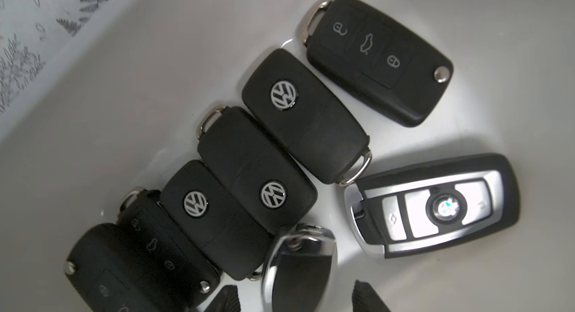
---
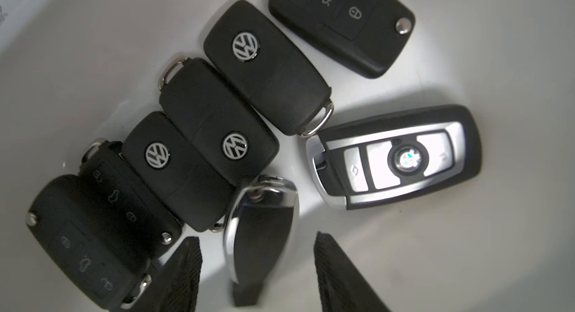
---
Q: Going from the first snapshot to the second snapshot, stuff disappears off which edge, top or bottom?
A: Top.
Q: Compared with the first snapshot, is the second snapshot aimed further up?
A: No.
